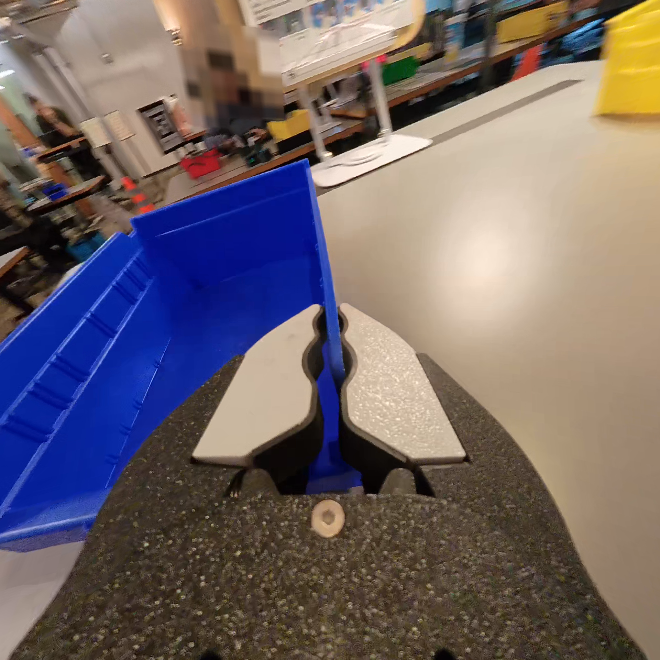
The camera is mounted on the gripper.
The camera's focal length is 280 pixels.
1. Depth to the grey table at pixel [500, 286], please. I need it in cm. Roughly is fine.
24
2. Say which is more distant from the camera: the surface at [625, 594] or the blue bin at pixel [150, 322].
blue bin at pixel [150, 322]
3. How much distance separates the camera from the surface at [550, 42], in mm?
3617
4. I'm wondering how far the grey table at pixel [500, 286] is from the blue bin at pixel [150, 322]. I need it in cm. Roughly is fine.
33
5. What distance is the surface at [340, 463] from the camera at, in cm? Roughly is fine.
12
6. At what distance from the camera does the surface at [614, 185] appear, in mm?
289
